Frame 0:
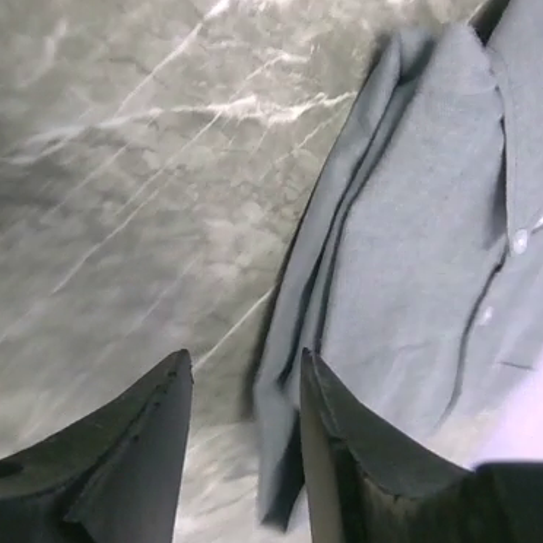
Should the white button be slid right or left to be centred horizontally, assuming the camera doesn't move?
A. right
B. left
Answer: B.
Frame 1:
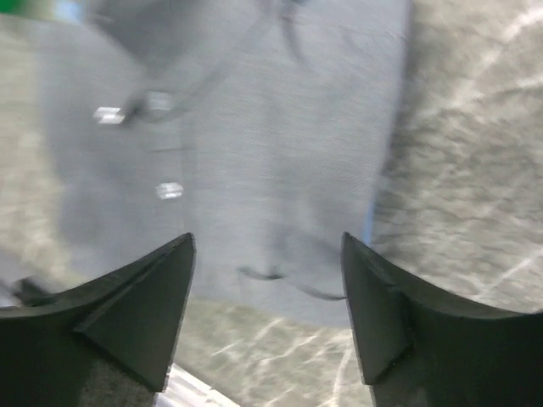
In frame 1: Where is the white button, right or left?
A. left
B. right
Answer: A.
